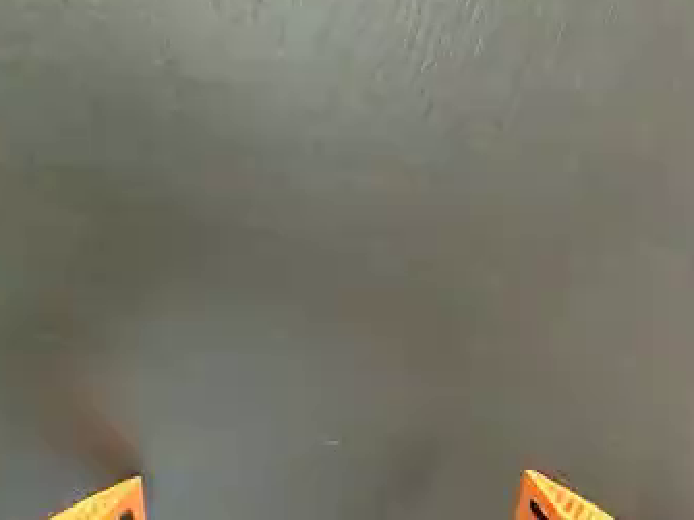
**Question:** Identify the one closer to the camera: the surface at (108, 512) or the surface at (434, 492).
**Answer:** surface at (108, 512)

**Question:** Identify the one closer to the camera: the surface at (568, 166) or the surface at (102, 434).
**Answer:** surface at (102, 434)

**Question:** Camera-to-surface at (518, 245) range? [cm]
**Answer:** 16.8

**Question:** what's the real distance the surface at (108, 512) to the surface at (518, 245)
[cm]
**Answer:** 15.5

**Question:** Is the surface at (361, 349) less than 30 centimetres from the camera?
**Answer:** yes

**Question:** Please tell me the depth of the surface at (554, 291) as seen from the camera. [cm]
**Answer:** 17.8

